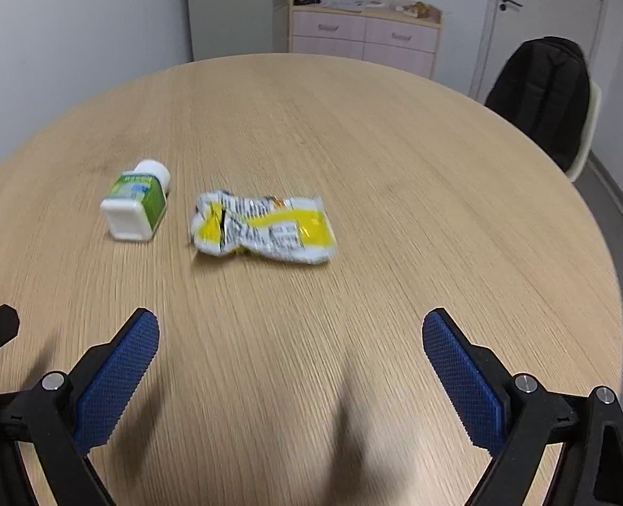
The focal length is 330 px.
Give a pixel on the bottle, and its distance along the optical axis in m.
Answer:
(136, 207), 0.216 m

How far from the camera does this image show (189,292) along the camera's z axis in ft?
0.702

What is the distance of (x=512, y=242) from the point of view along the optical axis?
0.257 meters

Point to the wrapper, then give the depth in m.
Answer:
(263, 229), 0.243 m

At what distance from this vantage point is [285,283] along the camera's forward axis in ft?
0.735

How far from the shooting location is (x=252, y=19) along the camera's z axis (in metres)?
1.064

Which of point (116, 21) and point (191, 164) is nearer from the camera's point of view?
point (191, 164)

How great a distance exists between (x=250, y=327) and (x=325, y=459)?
0.306 ft

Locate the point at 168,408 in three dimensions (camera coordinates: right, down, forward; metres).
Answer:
(-0.079, 0.091, 0.160)

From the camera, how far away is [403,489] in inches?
5.39

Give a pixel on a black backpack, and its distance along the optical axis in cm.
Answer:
(544, 93), 69.3 cm

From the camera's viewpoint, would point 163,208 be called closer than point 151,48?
Yes

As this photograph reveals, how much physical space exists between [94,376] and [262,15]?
4.538 ft

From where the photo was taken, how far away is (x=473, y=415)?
76 millimetres

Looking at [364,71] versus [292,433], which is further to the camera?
[364,71]

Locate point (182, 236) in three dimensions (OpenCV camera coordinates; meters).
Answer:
(-0.102, -0.012, 0.247)

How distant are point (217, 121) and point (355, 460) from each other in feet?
1.254

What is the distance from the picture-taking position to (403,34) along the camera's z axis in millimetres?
1342

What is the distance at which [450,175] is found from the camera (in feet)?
1.046

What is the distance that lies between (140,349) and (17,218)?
1.014ft
